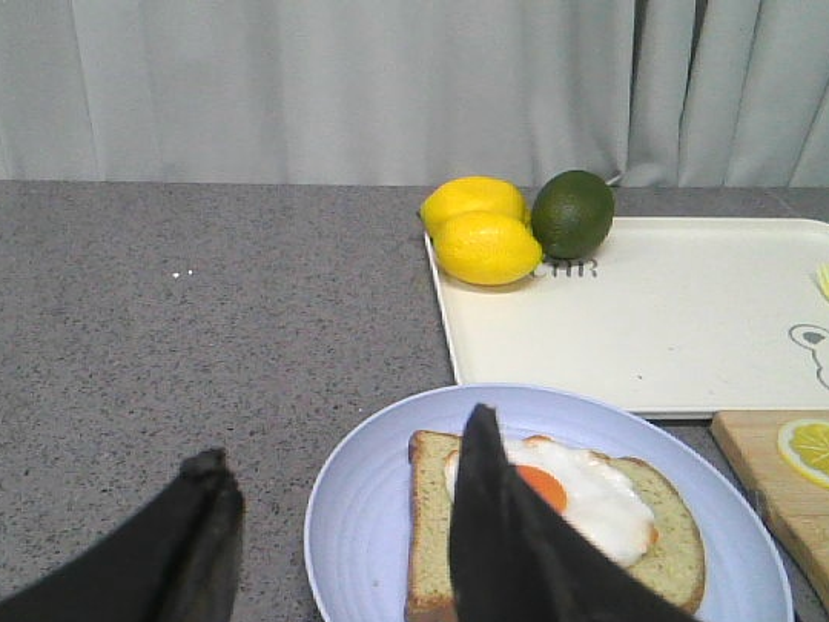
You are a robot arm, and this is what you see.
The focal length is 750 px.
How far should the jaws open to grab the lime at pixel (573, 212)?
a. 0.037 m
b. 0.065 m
b. 0.065 m
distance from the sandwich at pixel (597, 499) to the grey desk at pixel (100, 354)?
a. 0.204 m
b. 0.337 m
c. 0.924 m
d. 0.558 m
b. 0.337 m
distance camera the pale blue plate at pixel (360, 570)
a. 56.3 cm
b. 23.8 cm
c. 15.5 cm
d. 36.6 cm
d. 36.6 cm
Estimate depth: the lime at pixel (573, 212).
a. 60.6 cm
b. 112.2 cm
a. 60.6 cm
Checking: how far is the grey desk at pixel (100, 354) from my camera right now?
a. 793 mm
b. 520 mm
b. 520 mm
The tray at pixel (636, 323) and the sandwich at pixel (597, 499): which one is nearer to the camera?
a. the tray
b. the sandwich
b. the sandwich
